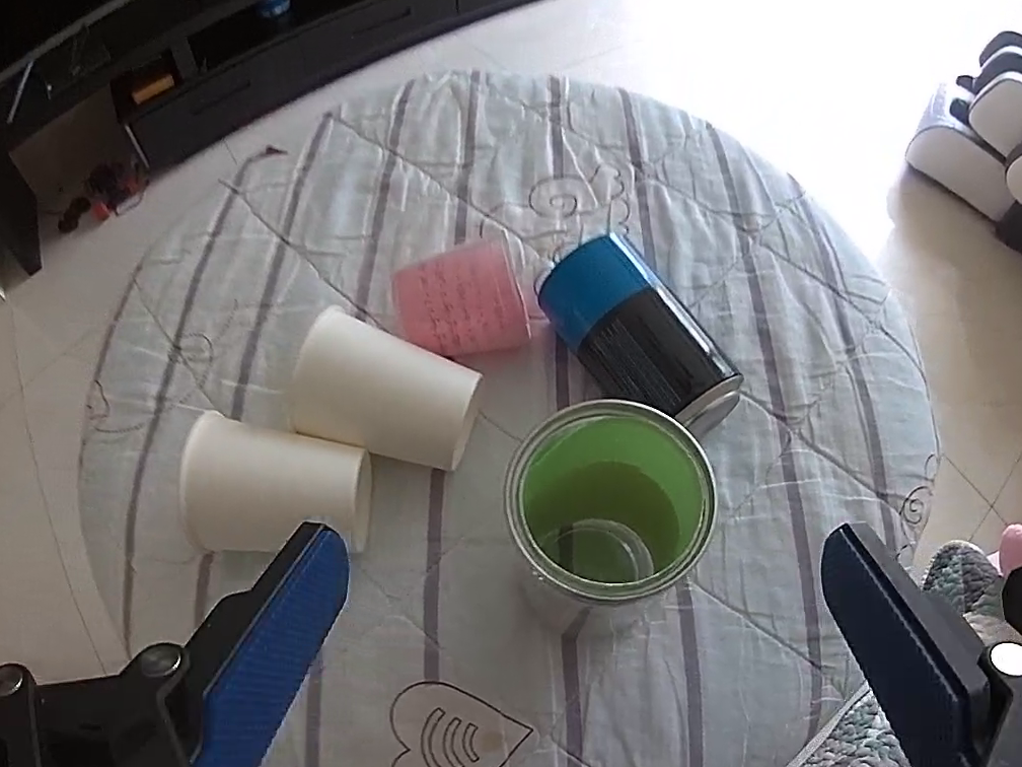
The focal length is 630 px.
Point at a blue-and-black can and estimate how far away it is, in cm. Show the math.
Pixel: (641, 335)
Edges: (592, 378), (683, 303)
Apparent size = sqrt((683 - 592)^2 + (378 - 303)^2) = 118 px
Real size: about 6.0 cm
Distance = focal length * real size / apparent size = 630 * 6.0 / 118 = 32.0 cm
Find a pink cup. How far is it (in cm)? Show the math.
Pixel: (463, 303)
Edges: (396, 318), (522, 289)
Apparent size = sqrt((522 - 396)^2 + (318 - 289)^2) = 129 px
Real size: about 6.8 cm
Distance = focal length * real size / apparent size = 630 * 6.8 / 129 = 33.2 cm
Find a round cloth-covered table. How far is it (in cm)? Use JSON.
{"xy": [697, 703], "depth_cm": 26.6}
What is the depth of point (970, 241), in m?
1.417
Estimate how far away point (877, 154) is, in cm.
155.7
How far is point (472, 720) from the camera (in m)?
0.256
